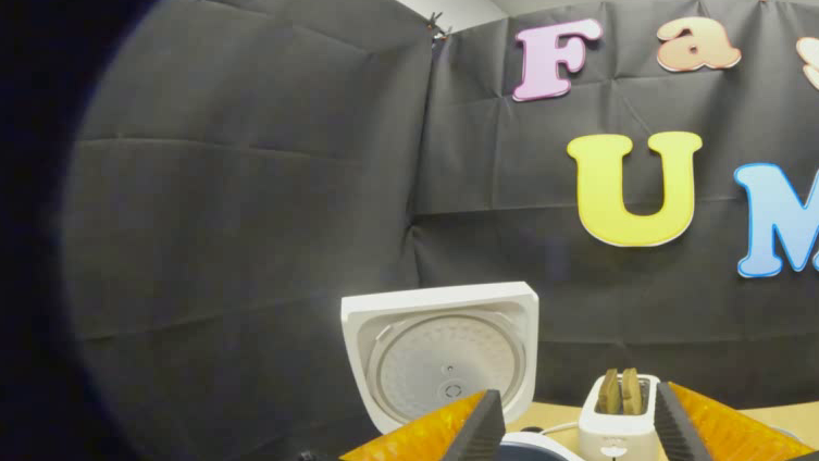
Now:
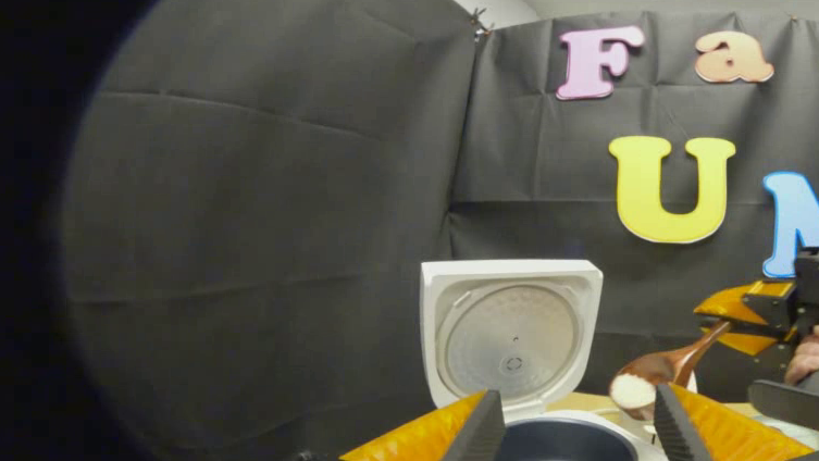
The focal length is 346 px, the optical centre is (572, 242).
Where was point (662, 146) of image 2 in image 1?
[623, 143]
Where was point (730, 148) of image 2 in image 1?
[696, 141]
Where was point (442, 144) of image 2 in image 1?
[399, 156]
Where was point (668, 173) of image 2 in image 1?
[630, 172]
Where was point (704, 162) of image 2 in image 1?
[668, 158]
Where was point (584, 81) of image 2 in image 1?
[541, 80]
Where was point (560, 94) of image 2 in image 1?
[517, 95]
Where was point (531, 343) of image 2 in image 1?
[468, 370]
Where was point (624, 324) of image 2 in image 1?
[594, 333]
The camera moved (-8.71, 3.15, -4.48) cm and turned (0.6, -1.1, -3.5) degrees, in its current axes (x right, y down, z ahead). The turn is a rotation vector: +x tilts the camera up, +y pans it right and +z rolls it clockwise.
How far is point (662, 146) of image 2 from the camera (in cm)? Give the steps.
In image 1: (623, 143)
Lens distortion: too large to triangulate
Depth ≈ 93.2 cm
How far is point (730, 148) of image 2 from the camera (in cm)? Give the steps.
In image 1: (696, 141)
Lens distortion: too large to triangulate
Depth ≈ 87.2 cm
